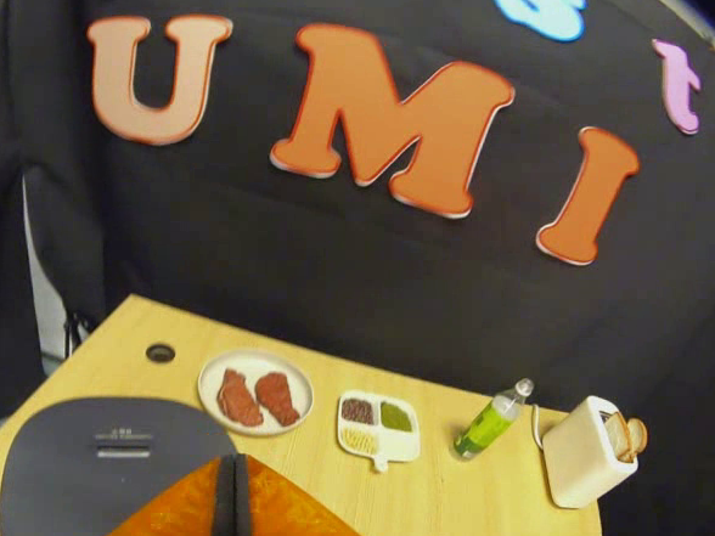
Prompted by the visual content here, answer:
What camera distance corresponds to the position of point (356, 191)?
708mm

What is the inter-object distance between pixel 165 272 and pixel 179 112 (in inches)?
16.49

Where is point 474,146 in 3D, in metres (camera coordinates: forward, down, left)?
(0.663, -0.246, -0.229)

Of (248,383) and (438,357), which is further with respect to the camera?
(438,357)

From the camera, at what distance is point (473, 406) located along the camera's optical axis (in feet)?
2.736

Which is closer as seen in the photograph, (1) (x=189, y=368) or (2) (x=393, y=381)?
(1) (x=189, y=368)

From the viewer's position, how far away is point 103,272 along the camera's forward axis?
960 mm

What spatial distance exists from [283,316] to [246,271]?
14.4 cm

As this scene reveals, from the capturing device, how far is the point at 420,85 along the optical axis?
0.613 meters

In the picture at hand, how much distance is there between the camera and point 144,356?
0.618 meters

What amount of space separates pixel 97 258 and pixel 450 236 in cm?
93.1

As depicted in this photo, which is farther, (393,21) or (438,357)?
(438,357)

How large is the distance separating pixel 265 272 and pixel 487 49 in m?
0.684

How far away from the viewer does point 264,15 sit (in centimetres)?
55.4

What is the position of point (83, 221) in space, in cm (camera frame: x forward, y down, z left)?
(83.1, -15.4, 70.9)

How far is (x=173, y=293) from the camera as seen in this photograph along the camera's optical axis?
2.738 ft

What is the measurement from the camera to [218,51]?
0.583m

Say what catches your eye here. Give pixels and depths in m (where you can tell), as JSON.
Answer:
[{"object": "green bottle", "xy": [490, 421], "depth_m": 0.612}, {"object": "white toaster", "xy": [584, 452]}, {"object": "wooden table", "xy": [423, 508], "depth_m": 0.519}, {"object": "dark grey rice cooker", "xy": [83, 466]}, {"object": "divided dish", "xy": [378, 423], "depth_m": 0.667}]
